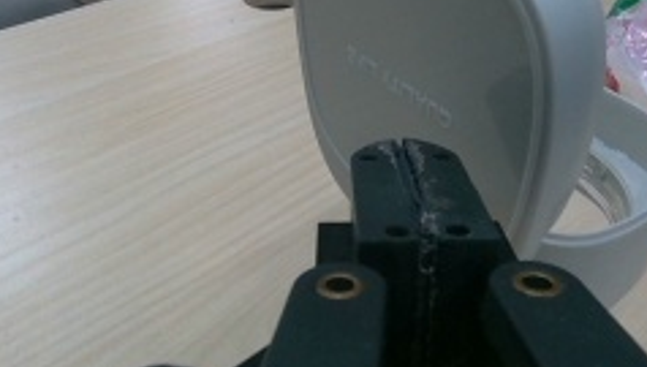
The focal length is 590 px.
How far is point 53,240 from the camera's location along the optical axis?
27.7cm

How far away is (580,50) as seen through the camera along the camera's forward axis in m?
0.082

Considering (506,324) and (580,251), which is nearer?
(506,324)

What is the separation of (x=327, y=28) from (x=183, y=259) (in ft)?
0.548

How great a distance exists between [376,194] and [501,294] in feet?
0.089

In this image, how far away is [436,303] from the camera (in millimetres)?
81

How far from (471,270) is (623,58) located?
323 mm

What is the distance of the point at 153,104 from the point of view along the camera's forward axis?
36.1 cm

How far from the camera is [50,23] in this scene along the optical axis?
445 millimetres

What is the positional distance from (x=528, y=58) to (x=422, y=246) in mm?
32

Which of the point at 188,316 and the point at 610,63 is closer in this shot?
the point at 188,316

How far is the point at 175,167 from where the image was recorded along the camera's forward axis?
316mm

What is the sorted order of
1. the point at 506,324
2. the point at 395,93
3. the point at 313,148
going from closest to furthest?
the point at 506,324
the point at 395,93
the point at 313,148

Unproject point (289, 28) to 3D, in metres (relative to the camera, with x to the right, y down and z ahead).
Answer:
(-0.025, -0.116, 0.438)

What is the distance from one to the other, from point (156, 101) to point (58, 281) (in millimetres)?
139

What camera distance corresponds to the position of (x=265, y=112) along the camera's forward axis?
0.354 m

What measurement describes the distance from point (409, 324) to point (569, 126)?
3.9 cm

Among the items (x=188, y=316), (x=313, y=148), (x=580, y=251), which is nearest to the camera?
(x=580, y=251)

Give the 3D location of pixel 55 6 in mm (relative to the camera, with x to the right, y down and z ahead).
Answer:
(-866, -574, 1918)

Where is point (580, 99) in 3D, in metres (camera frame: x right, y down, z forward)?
(0.039, -0.013, 0.086)

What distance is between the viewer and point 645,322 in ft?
0.790

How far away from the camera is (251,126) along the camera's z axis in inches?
13.55

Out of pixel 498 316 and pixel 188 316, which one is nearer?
pixel 498 316
